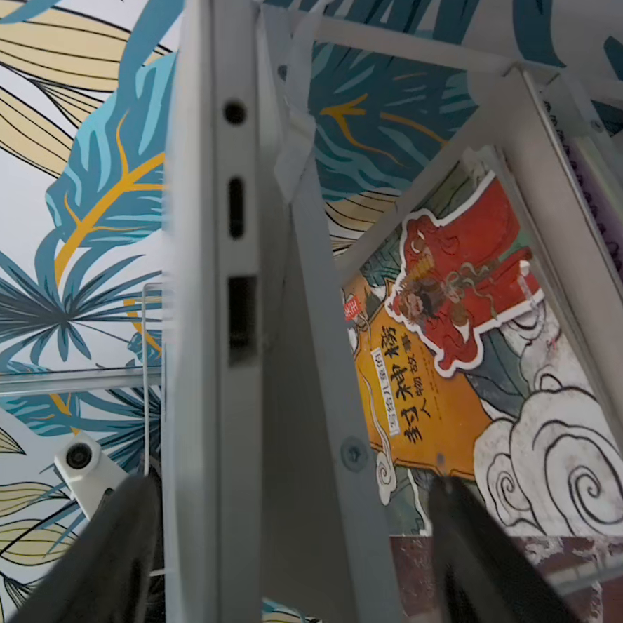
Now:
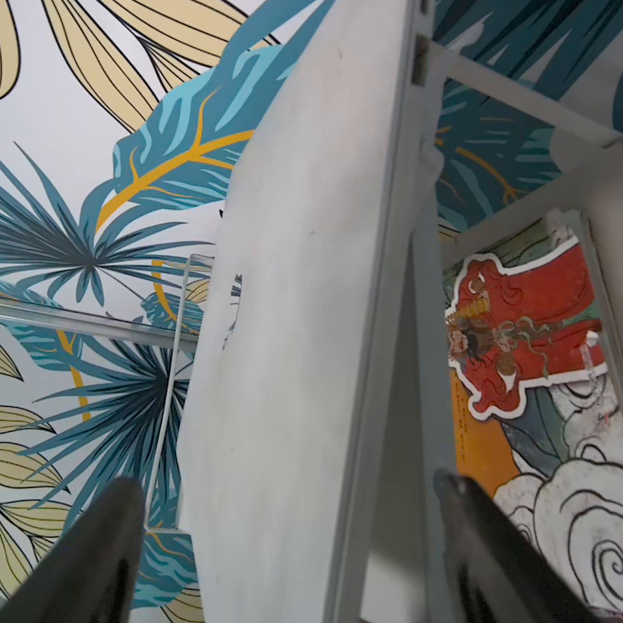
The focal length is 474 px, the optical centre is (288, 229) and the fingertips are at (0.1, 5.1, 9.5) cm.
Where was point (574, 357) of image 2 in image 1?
[514, 291]
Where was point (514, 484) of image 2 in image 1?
[489, 433]
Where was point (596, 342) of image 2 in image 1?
[529, 270]
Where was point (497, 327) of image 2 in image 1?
[444, 281]
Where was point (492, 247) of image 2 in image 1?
[423, 202]
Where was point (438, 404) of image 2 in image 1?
[343, 395]
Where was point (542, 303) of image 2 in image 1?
[477, 245]
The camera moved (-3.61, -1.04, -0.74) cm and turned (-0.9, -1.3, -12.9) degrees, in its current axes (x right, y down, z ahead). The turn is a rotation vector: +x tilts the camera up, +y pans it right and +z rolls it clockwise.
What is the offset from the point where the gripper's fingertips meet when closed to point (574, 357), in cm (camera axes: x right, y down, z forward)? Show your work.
Same point in image 1: (514, 291)
Lens distortion: small
Corrected for the turn = (514, 291) rotated by (0.9, 1.3, 12.9) degrees = (508, 335)
Disparity in x = 508 - 574 = -66 px
Pixels from centre = 508 - 288 = 220 px
Depth = (focal length * move right - pixels from centre * move ahead) / disparity = (474 * (-3.61) - 220 * (-0.74)) / (-66) = (-1711.14 - (-162.8)) / (-66) = -1548.34 / (-66) = 23.5 cm
Right of the camera ≈ 14.2 cm
Down from the camera ≈ 5.9 cm
From the fingertips = (right, down, depth) - fingertips = (14.2, 5.9, 23.5) - (0.1, 5.1, 9.5) = (14.1, 0.8, 14.0) cm
Is that point where the fingertips would close? no
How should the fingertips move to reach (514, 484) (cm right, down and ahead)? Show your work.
Same point in image 1: (489, 433)
Lens distortion: small
Corrected for the turn = (489, 433) rotated by (0.9, 1.3, 12.9) degrees = (450, 467)
Disparity in x = 450 - 514 = -64 px
Pixels from centre = 450 - 288 = 162 px
Depth = (focal length * move right - pixels from centre * move ahead) / disparity = (474 * (-3.61) - 162 * (-0.74)) / (-64) = (-1711.14 - (-119.88)) / (-64) = -1591.26 / (-64) = 24.9 cm
Right of the camera ≈ 11.9 cm
Down from the camera ≈ 12.6 cm
From the fingertips = (right, down, depth) - fingertips = (11.9, 12.6, 24.9) - (0.1, 5.1, 9.5) = (11.8, 7.5, 15.4) cm
Is that point where the fingertips would close? no
